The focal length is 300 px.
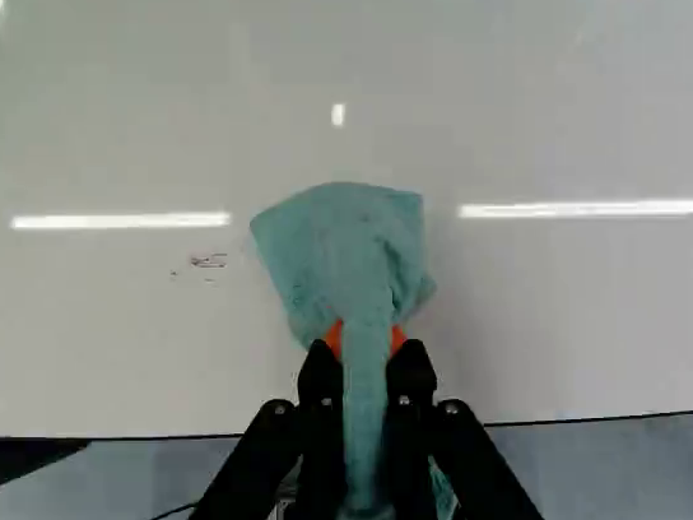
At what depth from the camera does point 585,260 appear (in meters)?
0.240

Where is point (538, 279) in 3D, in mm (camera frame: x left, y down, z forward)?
(-156, 16, 239)

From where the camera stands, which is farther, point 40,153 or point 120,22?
point 120,22

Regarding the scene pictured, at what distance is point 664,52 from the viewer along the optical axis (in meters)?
0.295

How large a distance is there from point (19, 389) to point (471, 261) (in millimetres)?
387

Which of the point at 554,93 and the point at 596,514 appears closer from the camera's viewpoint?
the point at 554,93

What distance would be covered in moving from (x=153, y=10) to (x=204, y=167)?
219mm

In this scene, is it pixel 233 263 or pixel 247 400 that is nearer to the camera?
pixel 247 400

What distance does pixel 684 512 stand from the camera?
749 mm

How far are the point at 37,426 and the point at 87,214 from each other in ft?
0.592

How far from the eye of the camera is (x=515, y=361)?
22.2 centimetres

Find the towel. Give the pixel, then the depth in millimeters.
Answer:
(349, 250), 151 millimeters

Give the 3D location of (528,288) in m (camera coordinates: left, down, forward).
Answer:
(-0.147, 0.024, 0.237)

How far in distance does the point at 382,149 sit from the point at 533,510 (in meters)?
0.270

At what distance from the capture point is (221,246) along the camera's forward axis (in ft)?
0.884

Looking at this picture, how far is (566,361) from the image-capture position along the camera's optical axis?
21.8cm

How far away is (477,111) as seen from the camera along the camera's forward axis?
0.290 m

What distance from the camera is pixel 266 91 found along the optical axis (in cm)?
31.5
